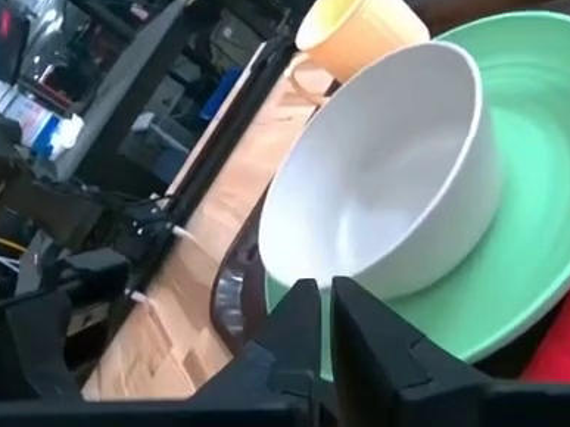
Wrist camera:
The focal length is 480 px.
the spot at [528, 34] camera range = 29 centimeters
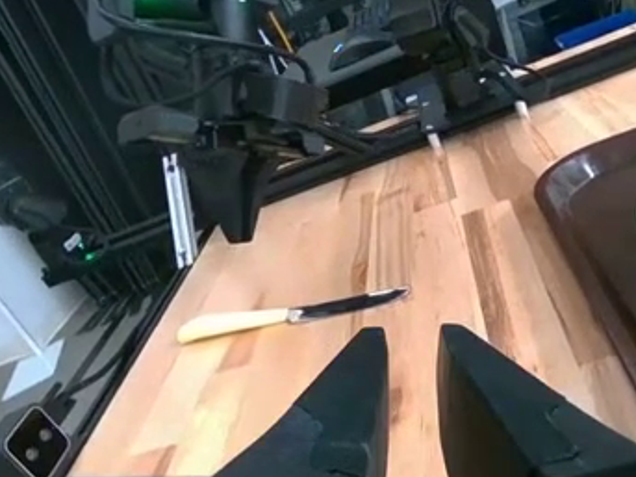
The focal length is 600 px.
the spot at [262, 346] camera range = 48 centimeters
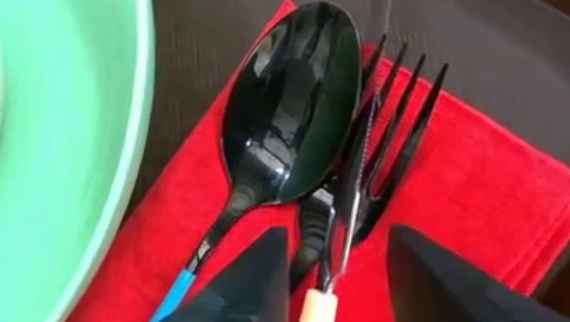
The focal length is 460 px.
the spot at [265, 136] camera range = 14 centimeters
